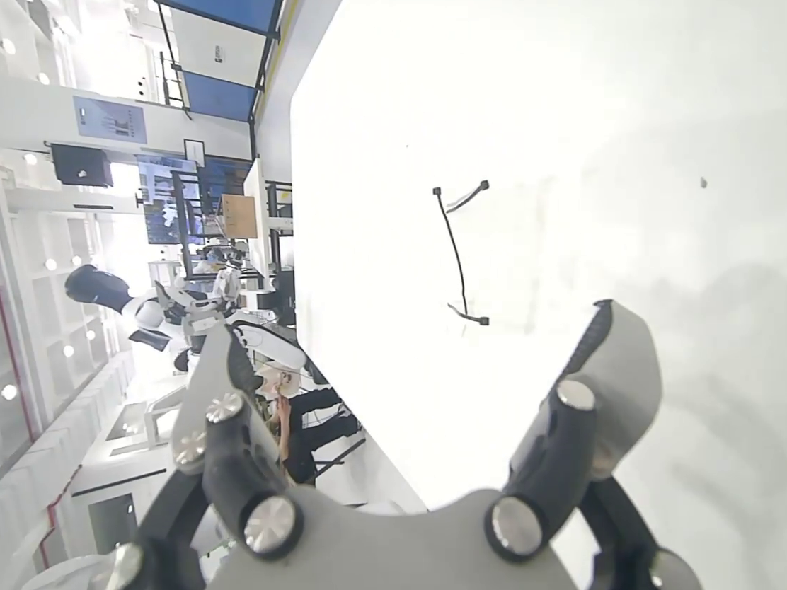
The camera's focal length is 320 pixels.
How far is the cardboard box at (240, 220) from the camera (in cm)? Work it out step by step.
Real span: about 22.4 cm
Edge pixels: (239, 195), (242, 238)
Span in pixels = sqrt((242 - 239)^2 + (238 - 195)^2) = 43 px
Distance = focal length * real span / span in pixels = 320 * 22.4 / 43 = 166.7 cm
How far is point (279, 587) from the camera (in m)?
0.052
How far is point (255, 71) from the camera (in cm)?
347.9
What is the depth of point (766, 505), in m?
0.117
